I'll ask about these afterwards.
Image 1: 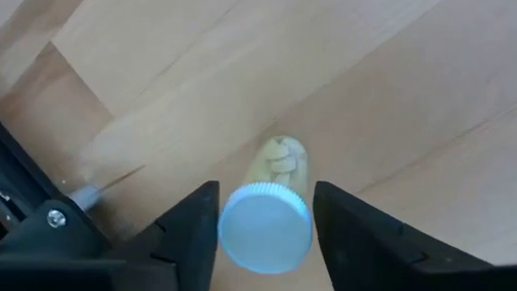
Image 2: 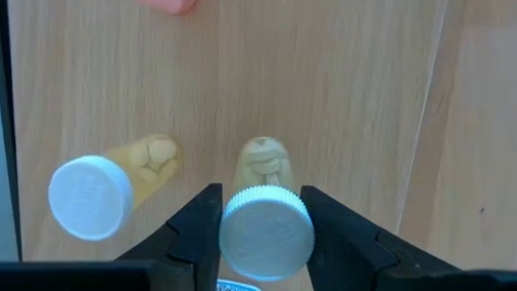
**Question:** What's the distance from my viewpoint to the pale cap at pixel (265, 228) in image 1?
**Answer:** 8.7 cm

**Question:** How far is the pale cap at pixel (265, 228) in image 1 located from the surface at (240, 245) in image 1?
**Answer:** 0.8 cm

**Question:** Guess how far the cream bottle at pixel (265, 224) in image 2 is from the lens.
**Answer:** 8.2 cm

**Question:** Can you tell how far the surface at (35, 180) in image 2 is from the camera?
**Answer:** 18.3 cm

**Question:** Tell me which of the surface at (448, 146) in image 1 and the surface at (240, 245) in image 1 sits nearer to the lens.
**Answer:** the surface at (240, 245) in image 1

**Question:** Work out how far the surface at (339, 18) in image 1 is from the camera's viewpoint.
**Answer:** 12.0 cm

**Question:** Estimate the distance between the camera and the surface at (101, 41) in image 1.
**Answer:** 13.0 cm

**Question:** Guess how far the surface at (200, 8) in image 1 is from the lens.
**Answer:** 12.4 cm

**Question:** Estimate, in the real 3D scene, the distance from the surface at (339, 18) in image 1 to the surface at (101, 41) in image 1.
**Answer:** 9.4 cm

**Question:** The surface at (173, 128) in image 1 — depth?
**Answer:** 13.8 cm

